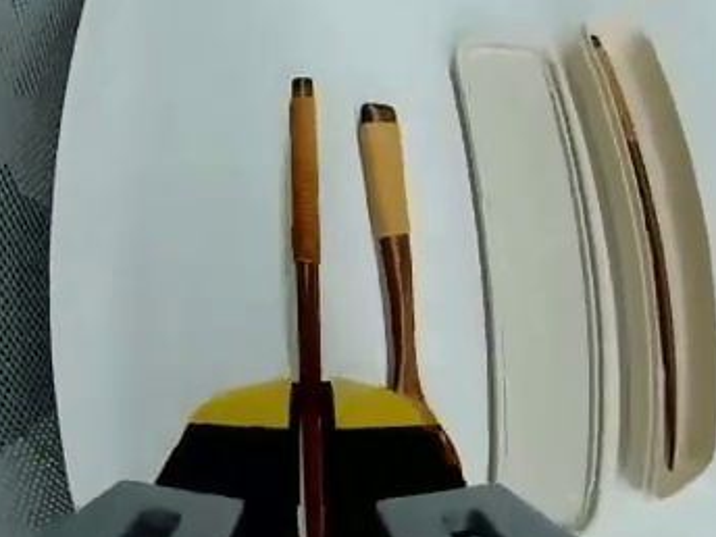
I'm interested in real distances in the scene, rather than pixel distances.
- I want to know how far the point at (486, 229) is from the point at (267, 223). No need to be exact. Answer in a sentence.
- It's about 9 cm.
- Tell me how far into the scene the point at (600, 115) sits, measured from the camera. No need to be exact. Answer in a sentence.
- I'd estimate 18 cm.
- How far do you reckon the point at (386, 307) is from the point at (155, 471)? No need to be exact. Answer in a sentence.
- The distance is about 11 cm.
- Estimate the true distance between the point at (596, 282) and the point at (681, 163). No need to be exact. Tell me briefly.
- Looks like 8 cm.
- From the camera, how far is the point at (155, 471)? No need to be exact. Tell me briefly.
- About 15 cm.
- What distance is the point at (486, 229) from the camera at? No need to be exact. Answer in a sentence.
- I'd say 18 cm.
